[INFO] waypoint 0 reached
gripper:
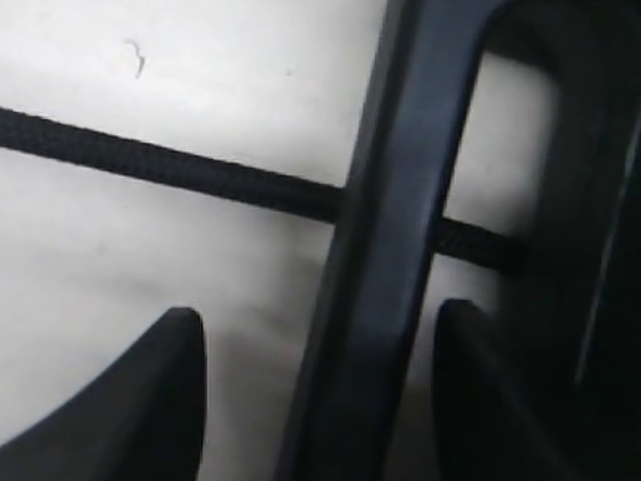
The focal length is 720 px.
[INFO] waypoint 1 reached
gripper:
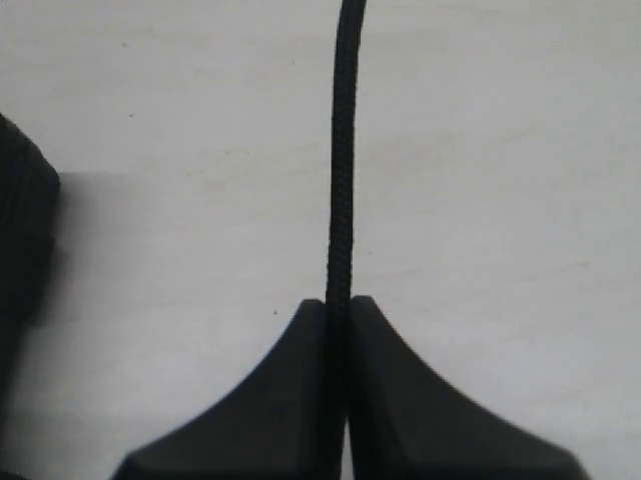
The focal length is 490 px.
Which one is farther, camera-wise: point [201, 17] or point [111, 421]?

Probably point [201, 17].

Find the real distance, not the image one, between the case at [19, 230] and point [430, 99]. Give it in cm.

~15.5 centimeters

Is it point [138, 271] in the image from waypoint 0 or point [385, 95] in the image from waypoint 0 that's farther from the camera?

Point [138, 271] in the image from waypoint 0.

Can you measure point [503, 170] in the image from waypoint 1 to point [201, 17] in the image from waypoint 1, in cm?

Just about 15.6 centimeters.

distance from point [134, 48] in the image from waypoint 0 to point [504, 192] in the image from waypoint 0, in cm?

Roughly 8.1 centimeters in a straight line.

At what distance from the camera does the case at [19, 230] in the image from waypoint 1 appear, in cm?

16.0 centimeters from the camera.

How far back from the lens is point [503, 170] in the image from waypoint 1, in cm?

I'd estimate 18.2 centimeters.

